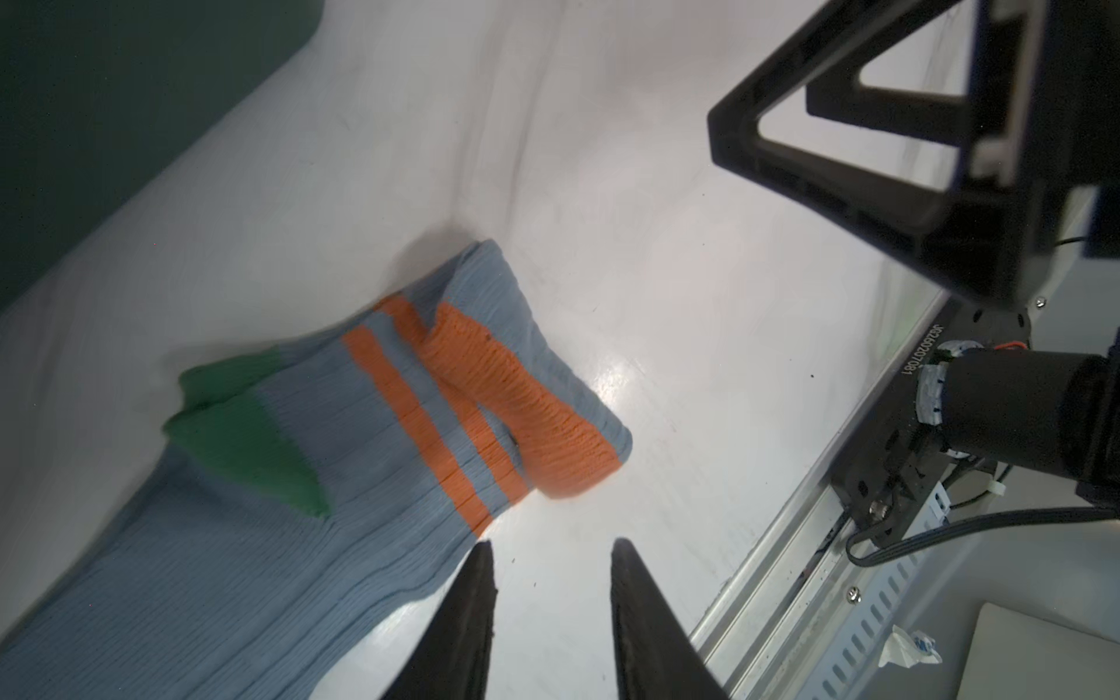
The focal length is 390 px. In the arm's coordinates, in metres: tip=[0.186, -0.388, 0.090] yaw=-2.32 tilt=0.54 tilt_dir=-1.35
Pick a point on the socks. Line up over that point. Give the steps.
Socks: pixel (340, 462)
Going straight down, the gripper lands at: (493, 468)
Gap right in the picture ~ -0.056 m
Gap up in the picture ~ 0.009 m
Picture right, in the arm's axes = (cos(yaw), sin(yaw)) = (cos(-2.32), sin(-2.32)) = (-0.681, -0.732)
Picture up, in the arm's axes = (-sin(yaw), cos(yaw)) = (0.732, -0.681)
Move = gap right * picture right + gap up * picture up = -0.056 * (-0.681, -0.732) + 0.009 * (0.732, -0.681) = (0.045, 0.035) m
New position = tip + move = (0.186, -0.388) + (0.045, 0.035) = (0.231, -0.353) m
Distance to move = sqrt(0.045**2 + 0.035**2) = 0.057 m
Lined up already (within 0.02 m)? 0.057 >= 0.02, so no
